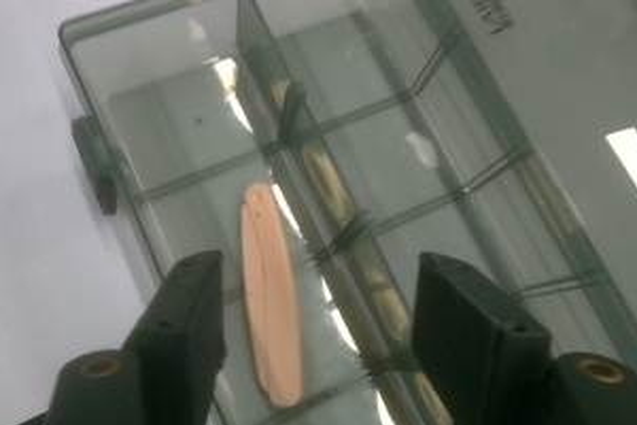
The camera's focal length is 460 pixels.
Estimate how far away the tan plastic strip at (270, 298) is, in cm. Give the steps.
Physical span: about 8.1 cm
Edges: (255, 183), (285, 407)
Span in pixels = sqrt((285 - 255)^2 + (407 - 183)^2) = 226 px
Depth = focal length * physical span / span in pixels = 460 * 8.1 / 226 = 16.5 cm
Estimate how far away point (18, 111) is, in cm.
18.2
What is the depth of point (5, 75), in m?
0.185
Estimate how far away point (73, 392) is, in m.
0.061
